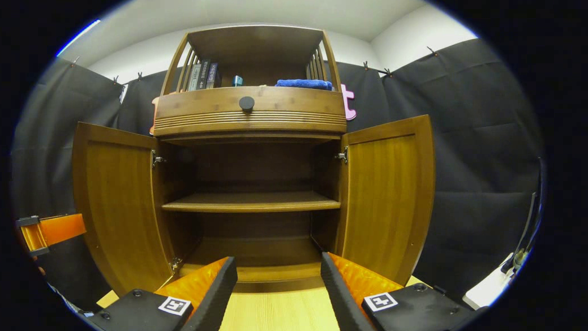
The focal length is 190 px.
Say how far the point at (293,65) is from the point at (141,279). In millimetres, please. ~1203 millimetres
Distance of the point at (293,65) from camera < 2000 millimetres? Yes.
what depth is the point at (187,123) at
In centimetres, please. I'd estimate 42.5 centimetres.
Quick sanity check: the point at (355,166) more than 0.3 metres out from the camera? Yes.
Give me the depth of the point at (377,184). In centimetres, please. It's about 38.9 centimetres away.
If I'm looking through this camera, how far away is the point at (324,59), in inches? It's about 44.0 inches away.
